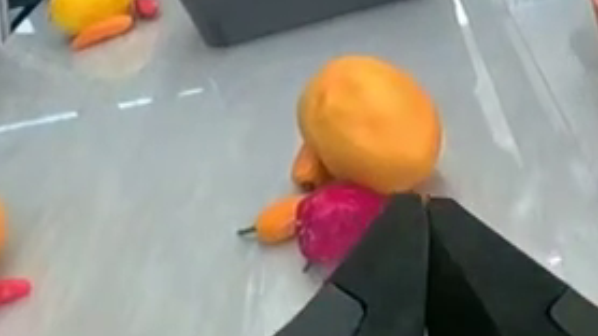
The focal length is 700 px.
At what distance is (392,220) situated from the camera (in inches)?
3.73

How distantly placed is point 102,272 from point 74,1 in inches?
11.99

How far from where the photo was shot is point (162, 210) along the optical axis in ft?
1.20

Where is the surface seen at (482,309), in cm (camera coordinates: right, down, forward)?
(1.9, 1.4, 7.2)

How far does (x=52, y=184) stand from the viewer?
0.42m

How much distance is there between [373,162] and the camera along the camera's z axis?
0.29 metres

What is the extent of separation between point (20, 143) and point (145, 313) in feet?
0.71

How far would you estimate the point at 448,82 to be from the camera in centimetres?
37.7

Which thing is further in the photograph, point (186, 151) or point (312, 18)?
point (312, 18)

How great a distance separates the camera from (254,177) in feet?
1.19

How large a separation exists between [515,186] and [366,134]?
0.07 m

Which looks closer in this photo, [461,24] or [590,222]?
[590,222]

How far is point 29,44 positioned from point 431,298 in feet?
2.02

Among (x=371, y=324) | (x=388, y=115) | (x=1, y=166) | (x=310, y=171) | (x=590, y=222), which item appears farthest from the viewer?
(x=1, y=166)

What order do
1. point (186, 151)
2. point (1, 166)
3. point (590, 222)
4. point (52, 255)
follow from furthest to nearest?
1. point (1, 166)
2. point (186, 151)
3. point (52, 255)
4. point (590, 222)

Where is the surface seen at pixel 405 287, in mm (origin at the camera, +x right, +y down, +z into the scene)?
(11, 12, 75)

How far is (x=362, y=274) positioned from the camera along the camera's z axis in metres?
0.08

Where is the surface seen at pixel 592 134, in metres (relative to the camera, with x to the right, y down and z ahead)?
(0.135, -0.015, 0.309)

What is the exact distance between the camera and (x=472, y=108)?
35.2cm

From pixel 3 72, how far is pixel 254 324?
40.7cm

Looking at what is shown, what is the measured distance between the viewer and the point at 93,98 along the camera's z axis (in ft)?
1.63

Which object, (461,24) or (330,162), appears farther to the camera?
(461,24)

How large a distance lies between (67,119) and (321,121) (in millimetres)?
241
